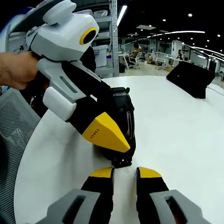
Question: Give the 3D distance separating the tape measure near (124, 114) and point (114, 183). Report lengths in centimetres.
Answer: approximately 9.6 centimetres

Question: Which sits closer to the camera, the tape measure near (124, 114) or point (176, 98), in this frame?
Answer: the tape measure near (124, 114)

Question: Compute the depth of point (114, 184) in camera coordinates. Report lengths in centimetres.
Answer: approximately 11.0 centimetres

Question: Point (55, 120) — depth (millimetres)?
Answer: approximately 251 millimetres

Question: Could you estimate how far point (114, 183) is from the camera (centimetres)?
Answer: approximately 11.1 centimetres

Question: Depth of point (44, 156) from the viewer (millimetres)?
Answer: approximately 155 millimetres

